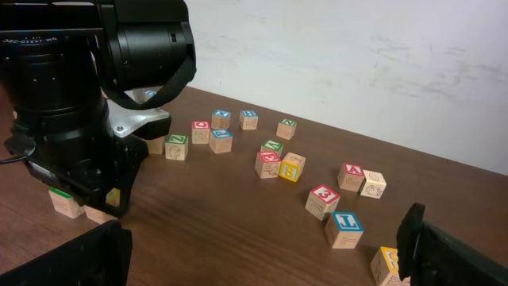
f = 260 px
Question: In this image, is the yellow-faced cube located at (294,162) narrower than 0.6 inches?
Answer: no

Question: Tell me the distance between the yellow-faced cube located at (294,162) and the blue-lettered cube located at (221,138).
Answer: about 5 inches

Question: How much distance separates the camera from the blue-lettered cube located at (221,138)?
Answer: about 17 inches

